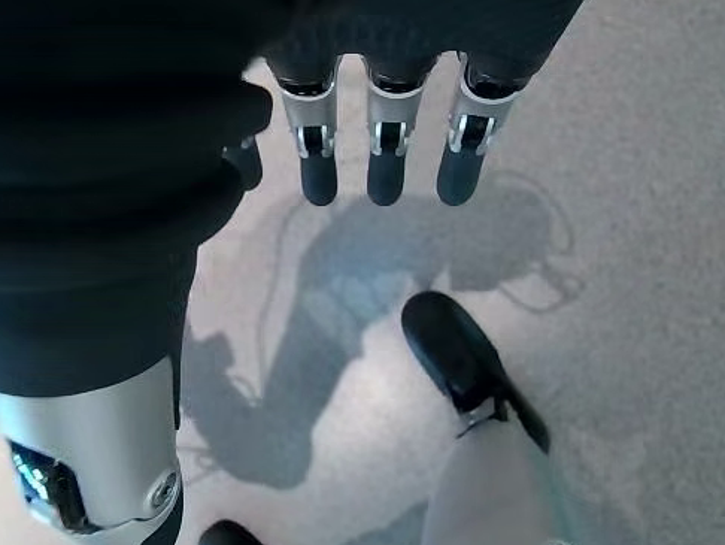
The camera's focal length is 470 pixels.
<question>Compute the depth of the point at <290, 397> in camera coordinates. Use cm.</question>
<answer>About 55.0 centimetres.</answer>
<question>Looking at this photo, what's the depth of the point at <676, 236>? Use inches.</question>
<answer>Close to 19.0 inches.</answer>
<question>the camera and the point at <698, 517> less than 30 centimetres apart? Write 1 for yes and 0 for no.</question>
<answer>0</answer>
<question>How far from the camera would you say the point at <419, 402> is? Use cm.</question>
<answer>Depth: 52.1 centimetres.</answer>
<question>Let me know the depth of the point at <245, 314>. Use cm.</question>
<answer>Roughly 56.8 centimetres from the viewpoint.</answer>
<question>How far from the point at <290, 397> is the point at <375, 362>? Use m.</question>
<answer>That's roughly 0.111 metres.</answer>
